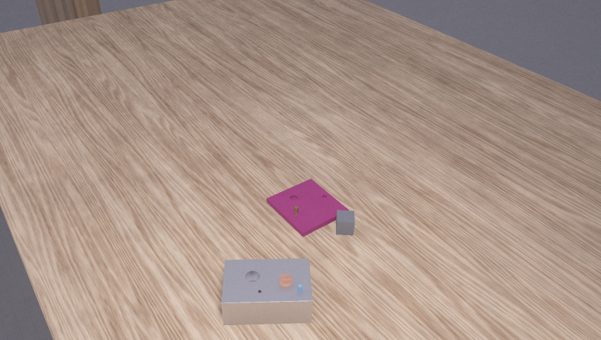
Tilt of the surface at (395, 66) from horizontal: 0 degrees
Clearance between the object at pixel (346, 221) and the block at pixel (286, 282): 9.9 centimetres
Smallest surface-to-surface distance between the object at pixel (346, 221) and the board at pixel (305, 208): 0.4 centimetres
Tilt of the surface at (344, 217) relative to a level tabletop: 0 degrees
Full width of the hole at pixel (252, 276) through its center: 1.8 centimetres
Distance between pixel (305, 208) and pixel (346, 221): 7.8 centimetres
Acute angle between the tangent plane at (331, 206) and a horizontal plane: 0 degrees
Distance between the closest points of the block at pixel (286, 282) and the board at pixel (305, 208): 8.3 centimetres
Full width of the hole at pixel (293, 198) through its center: 1.3 centimetres
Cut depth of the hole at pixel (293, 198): 0.4 centimetres
